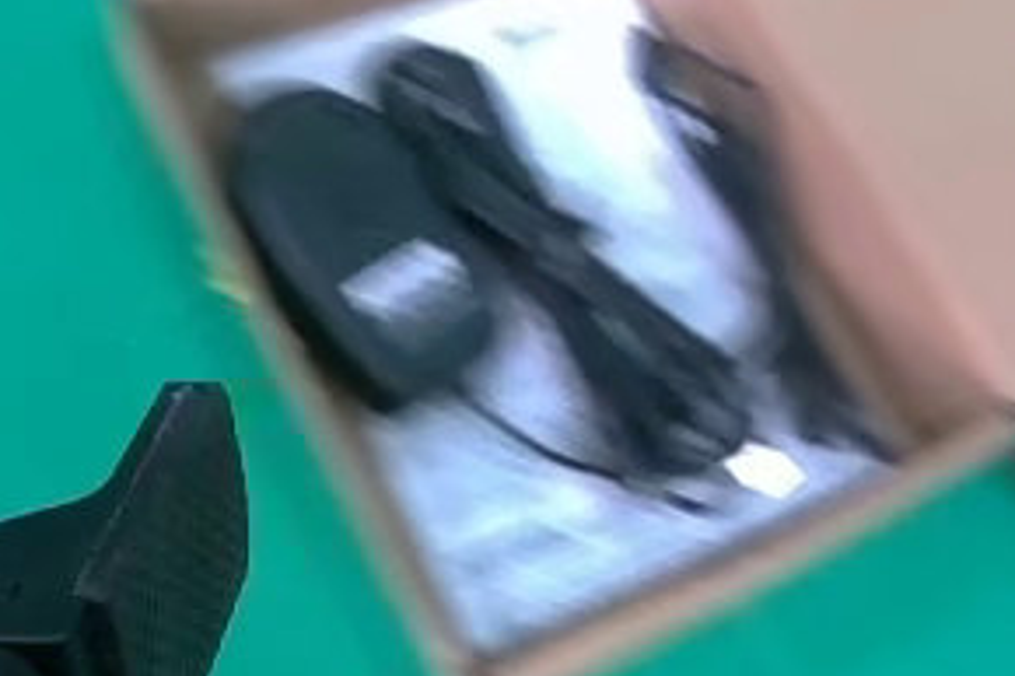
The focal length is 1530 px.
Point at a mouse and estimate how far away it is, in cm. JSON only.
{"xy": [358, 236], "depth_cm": 44.7}
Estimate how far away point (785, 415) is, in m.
0.491
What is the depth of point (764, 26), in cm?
49.5
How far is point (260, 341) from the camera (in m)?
0.471
